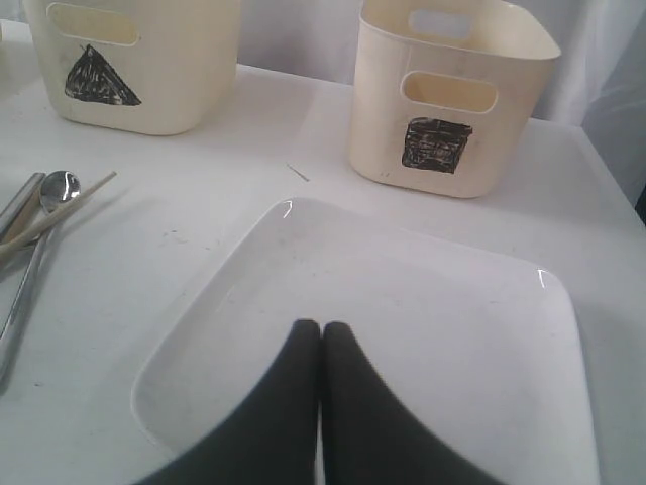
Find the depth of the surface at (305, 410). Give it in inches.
Looks like 3.1 in.
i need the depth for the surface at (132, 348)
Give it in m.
0.313 m from the camera.
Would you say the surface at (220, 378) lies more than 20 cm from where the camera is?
yes
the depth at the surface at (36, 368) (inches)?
Roughly 11.6 in.
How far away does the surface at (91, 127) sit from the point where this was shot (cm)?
Looks like 54.0 cm.
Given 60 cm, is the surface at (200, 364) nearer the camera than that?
yes
